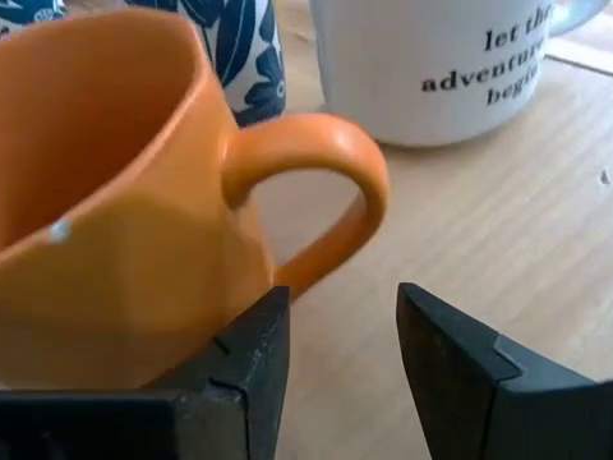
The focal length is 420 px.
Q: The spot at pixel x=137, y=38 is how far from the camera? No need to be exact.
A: ~10 centimetres.
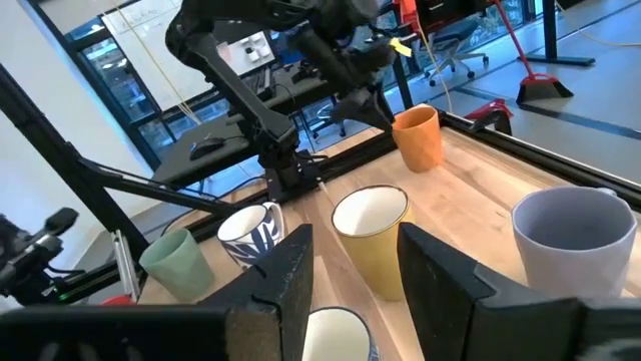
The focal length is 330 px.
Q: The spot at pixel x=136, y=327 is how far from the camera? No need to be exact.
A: ~4 centimetres.
